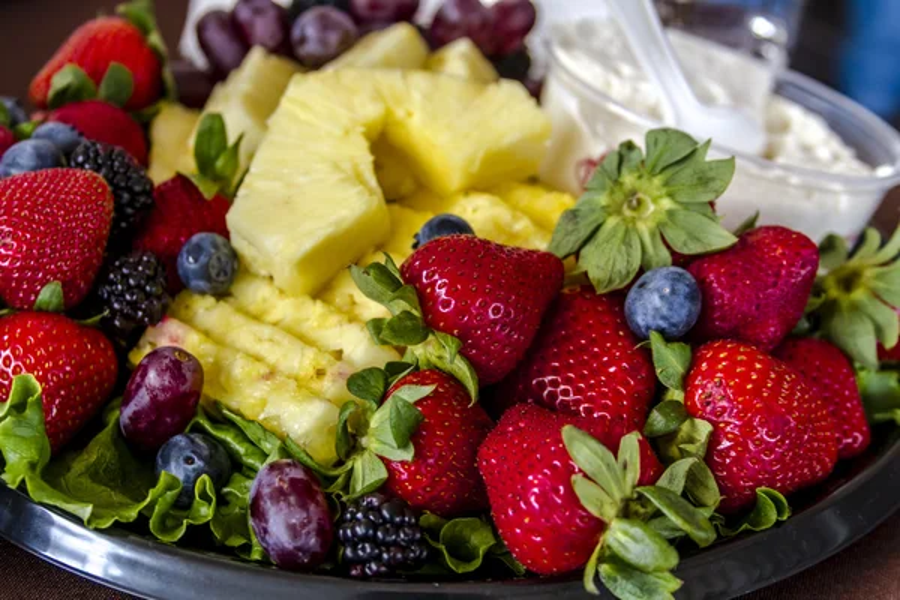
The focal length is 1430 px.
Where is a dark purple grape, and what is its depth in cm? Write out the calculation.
Location: (291, 516)
Opposite edges: (275, 461), (308, 569)
Span in the image = √((308 − 275)² + (569 − 461)²) = 113 px
True span ≈ 2.4 cm
Distance = focal length × true span / span in the image = 1430 × 2.4 / 113 = 30.4 cm
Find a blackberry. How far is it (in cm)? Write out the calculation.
Location: (119, 183)
Opposite edges: (95, 141), (138, 224)
Span in the image = √((138 − 95)² + (224 − 141)²) = 93 px
True span ≈ 2.4 cm
Distance = focal length × true span / span in the image = 1430 × 2.4 / 93 = 36.9 cm
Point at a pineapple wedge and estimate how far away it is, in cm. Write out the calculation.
Location: (336, 162)
Opposite edges: (228, 225), (525, 93)
Span in the image = √((525 − 228)² + (225 − 93)²) = 325 px
True span ≈ 8.7 cm
Distance = focal length × true span / span in the image = 1430 × 8.7 / 325 = 38.3 cm
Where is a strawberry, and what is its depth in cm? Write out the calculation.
Location: (581, 501)
Opposite edges: (482, 444), (677, 555)
Span in the image = √((677 − 482)² + (555 − 444)²) = 224 px
True span ≈ 4.5 cm
Distance = focal length × true span / span in the image = 1430 × 4.5 / 224 = 28.7 cm
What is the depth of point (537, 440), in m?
0.297
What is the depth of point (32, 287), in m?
0.336
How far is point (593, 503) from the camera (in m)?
0.284
